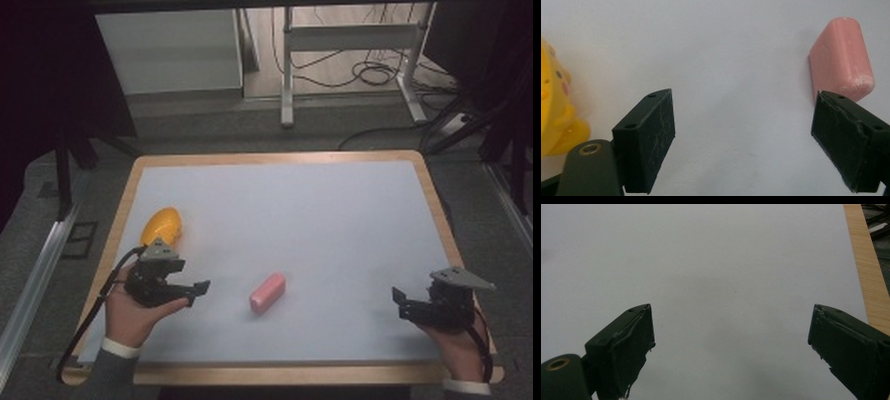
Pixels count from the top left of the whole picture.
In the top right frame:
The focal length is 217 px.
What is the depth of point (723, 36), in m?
0.242
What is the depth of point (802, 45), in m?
0.247
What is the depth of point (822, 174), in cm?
18.9
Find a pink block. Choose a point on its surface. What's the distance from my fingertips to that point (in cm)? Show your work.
Where the fingertips would meet: pixel (739, 100), depth ~ 10.8 cm
Pink block: pixel (841, 60), depth ~ 17.8 cm
Forward = object depth - fingertip depth = 17.8 - 10.8 = 7.0 cm
Right of the fingertips ~ 8.8 cm
Down from the fingertips ~ -3.6 cm
Straight-line distance = sqrt(forward**2 + right**2 + down**2) = sqrt(7.0**2 + 8.8**2 + (-3.6)**2) = 11.8 cm
